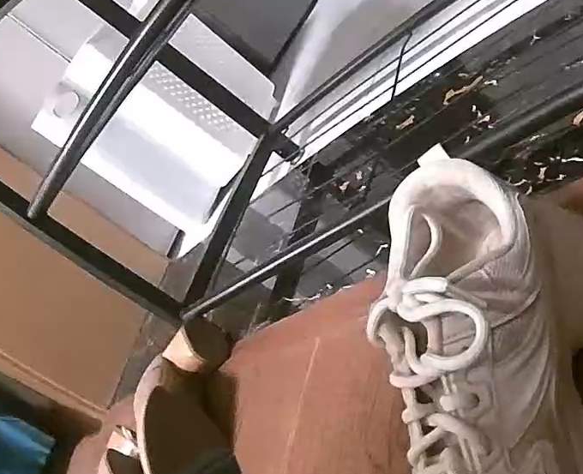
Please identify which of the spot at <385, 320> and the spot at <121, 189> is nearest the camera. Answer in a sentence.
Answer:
The spot at <385, 320> and the spot at <121, 189> differ in depth, and the closer of them is the spot at <385, 320>.
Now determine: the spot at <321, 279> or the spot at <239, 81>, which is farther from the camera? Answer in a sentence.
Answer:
Between the spot at <321, 279> and the spot at <239, 81>, the more distant from the lens is the spot at <239, 81>.
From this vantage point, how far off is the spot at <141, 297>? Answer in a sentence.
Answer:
The estimated depth of the spot at <141, 297> from the camera is 64.8cm.
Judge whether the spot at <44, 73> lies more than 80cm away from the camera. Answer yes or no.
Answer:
yes
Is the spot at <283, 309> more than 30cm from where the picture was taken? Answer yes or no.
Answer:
yes
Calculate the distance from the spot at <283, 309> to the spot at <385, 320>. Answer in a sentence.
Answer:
Taking depth into account, the spot at <283, 309> and the spot at <385, 320> are 36.1cm apart.
